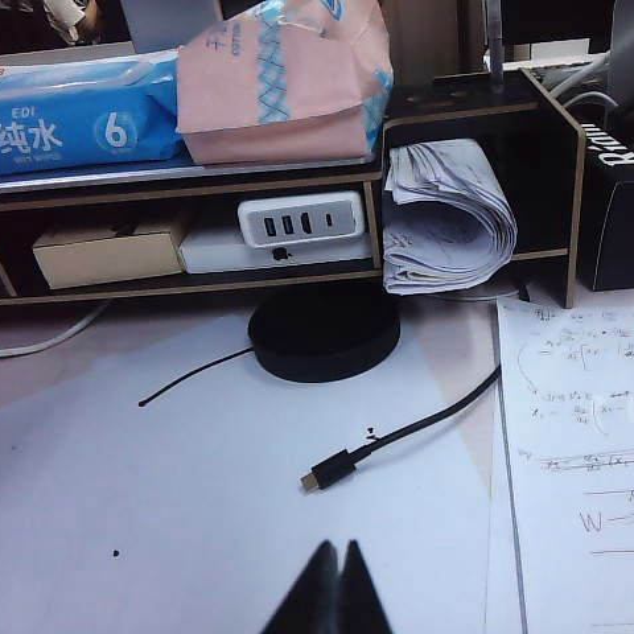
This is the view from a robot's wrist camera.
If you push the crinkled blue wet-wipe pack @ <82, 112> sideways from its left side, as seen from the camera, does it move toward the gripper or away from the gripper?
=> toward the gripper
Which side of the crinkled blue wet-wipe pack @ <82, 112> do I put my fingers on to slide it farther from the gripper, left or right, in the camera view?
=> right
